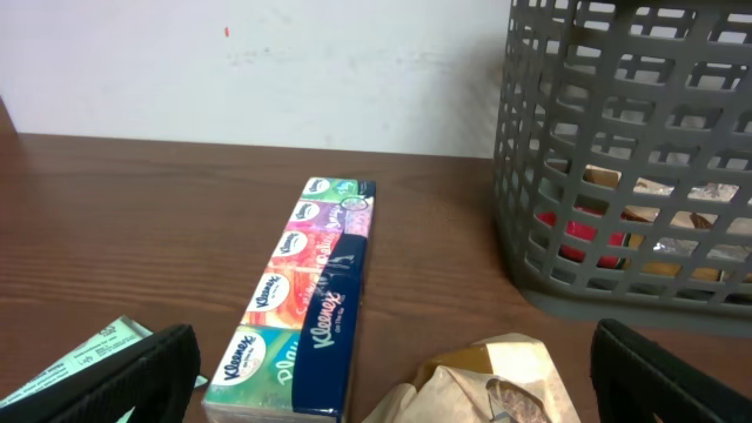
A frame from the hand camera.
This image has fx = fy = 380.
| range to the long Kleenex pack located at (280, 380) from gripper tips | 138 mm. |
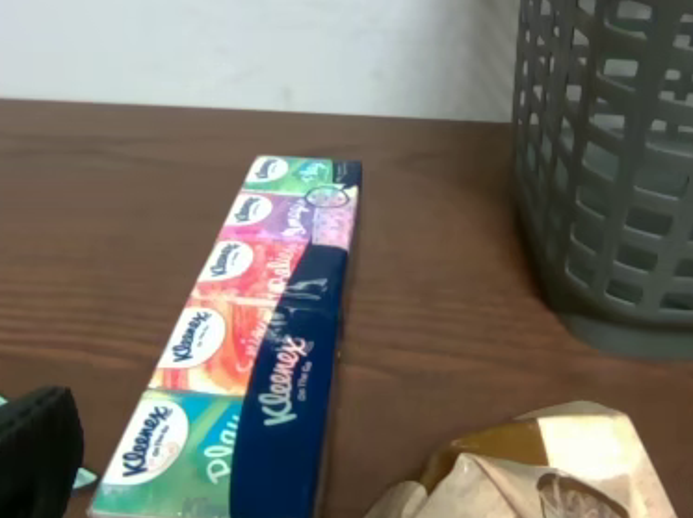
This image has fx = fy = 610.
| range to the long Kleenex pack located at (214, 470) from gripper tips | 139 mm. |
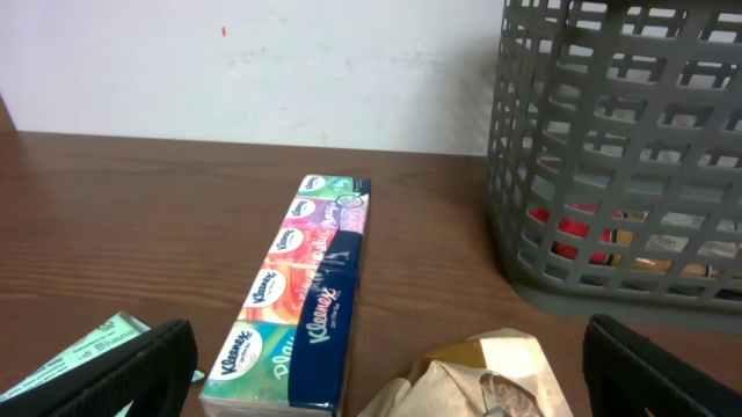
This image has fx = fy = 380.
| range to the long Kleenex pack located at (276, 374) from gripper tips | 138 mm. |
